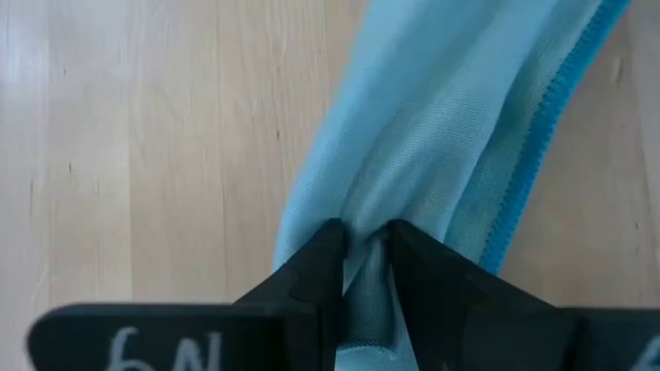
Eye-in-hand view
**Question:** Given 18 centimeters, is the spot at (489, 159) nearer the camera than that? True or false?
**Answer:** true

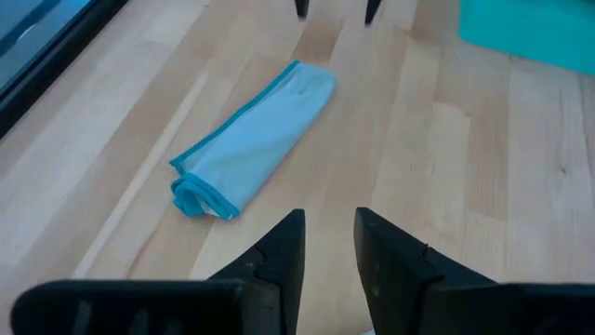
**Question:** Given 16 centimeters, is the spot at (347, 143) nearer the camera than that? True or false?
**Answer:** false

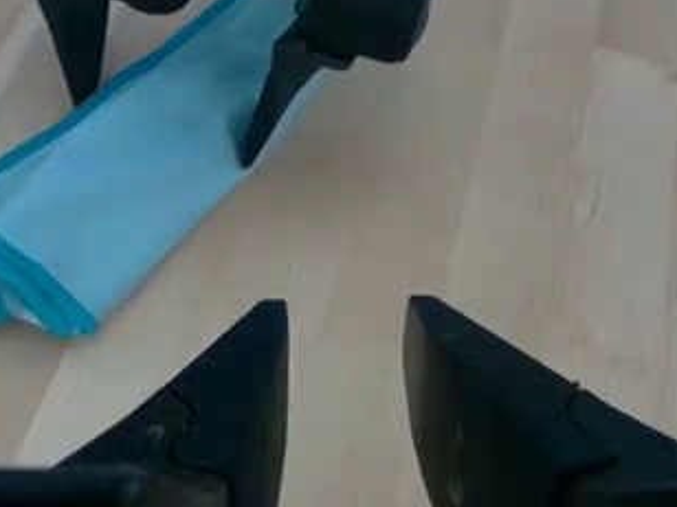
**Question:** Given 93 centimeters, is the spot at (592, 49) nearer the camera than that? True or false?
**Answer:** true

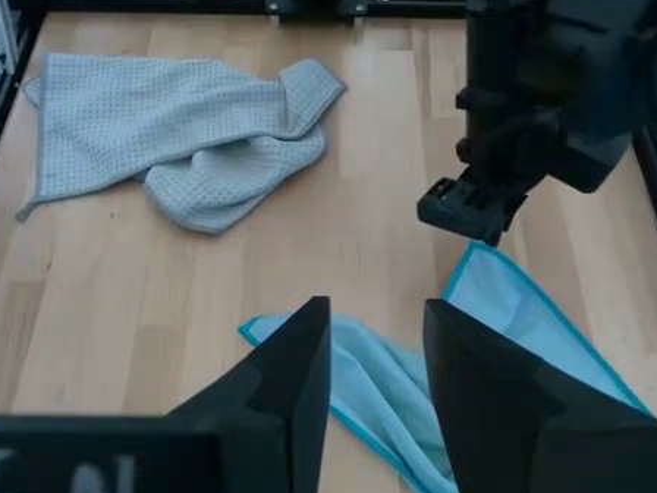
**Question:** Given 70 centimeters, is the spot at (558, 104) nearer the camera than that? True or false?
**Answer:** true

